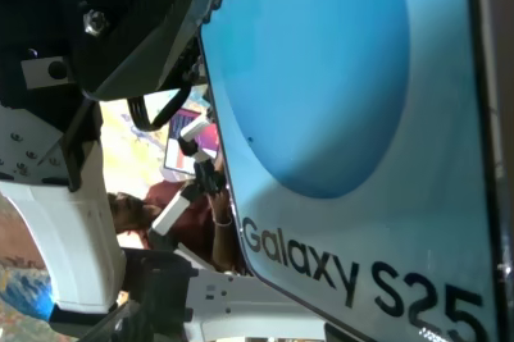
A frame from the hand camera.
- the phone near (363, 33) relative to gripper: 1.5 centimeters to the right, 6.5 centimeters up and 1.6 centimeters back
